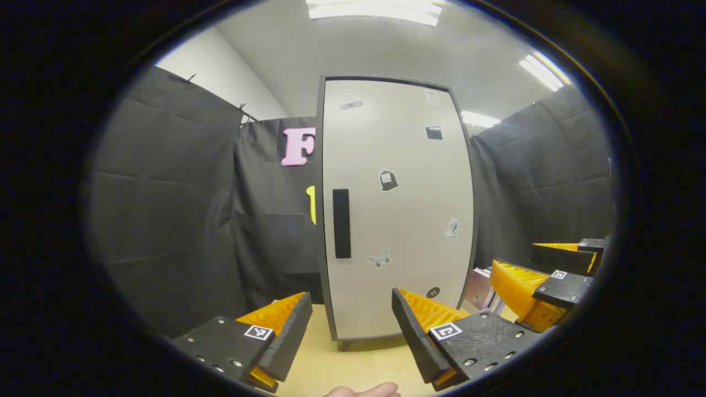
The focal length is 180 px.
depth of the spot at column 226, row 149 The distance between the lens and the spot at column 226, row 149 is 1.042 m.
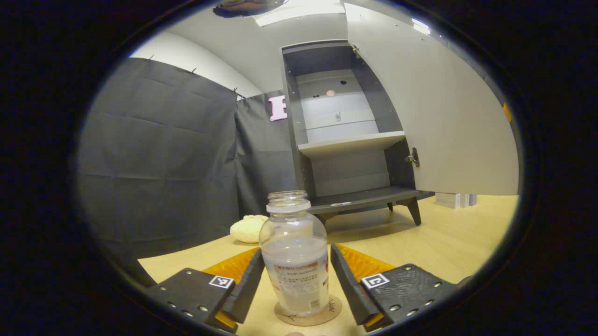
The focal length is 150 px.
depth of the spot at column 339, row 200 The distance between the lens and the spot at column 339, row 200 is 0.494 m.
